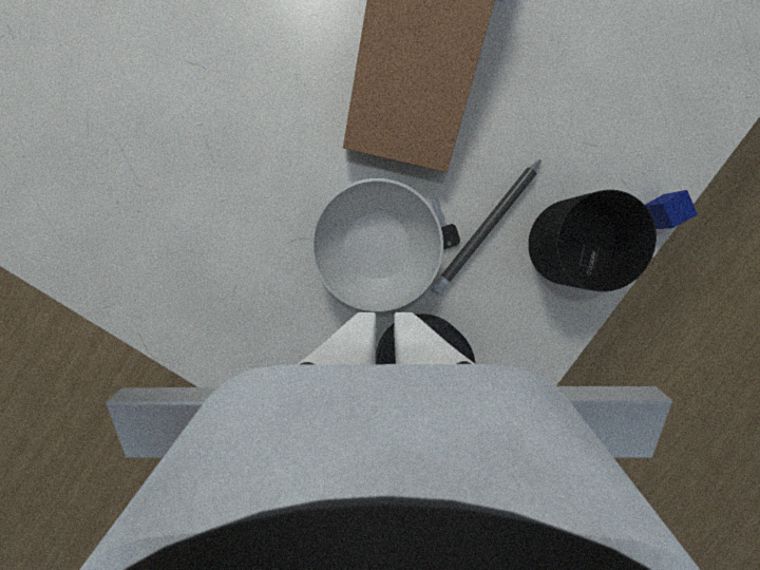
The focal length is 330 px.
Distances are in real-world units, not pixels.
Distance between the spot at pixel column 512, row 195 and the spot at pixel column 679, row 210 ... 13.8 centimetres
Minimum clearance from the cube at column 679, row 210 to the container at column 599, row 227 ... 3.1 centimetres
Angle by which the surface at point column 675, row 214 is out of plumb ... 89 deg
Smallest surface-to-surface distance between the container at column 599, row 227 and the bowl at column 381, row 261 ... 8.5 centimetres
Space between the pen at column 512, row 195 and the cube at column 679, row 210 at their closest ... 10.2 centimetres
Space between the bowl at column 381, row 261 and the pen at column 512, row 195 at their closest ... 1.8 centimetres
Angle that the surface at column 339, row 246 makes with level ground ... 34 deg
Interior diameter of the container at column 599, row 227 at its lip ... 7.6 centimetres
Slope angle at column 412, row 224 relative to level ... 38 deg
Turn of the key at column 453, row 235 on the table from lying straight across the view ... 71 deg
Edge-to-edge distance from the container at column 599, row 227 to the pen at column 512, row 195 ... 2.6 centimetres
